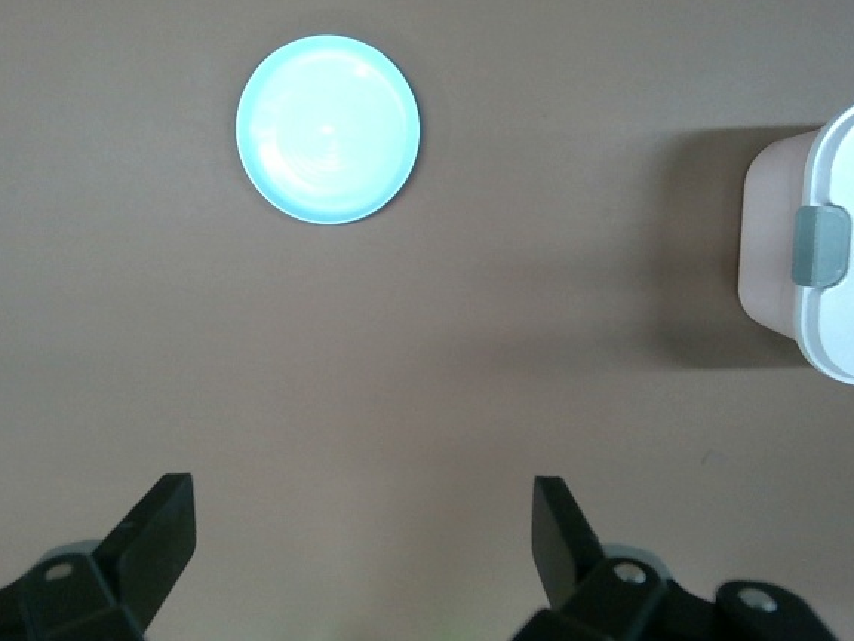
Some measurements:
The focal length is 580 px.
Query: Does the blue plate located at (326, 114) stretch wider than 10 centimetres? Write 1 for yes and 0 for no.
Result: 1
